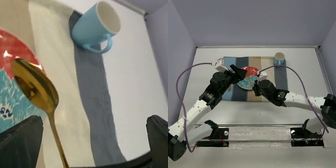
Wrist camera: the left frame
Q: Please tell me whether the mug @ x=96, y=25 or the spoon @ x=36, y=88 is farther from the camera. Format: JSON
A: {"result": "mug"}
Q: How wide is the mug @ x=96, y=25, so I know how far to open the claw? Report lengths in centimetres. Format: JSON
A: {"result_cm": 11.5}
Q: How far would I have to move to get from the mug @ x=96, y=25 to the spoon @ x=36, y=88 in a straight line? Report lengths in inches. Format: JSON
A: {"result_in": 12.2}
